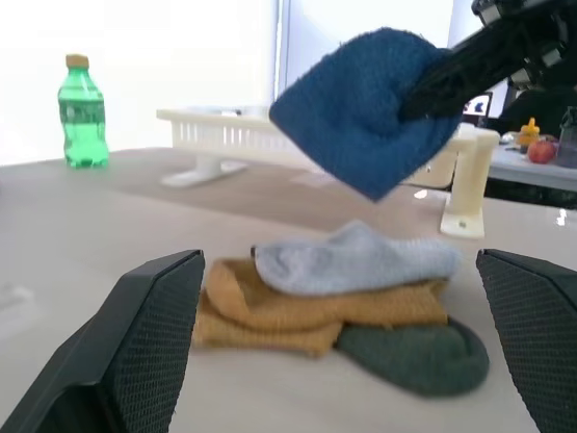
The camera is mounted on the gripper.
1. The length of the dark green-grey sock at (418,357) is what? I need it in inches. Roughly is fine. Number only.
3
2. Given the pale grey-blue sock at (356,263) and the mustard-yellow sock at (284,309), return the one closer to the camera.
mustard-yellow sock
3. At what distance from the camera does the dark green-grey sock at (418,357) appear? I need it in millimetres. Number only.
215
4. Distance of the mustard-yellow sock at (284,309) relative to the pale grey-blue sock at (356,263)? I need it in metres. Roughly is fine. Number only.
0.07
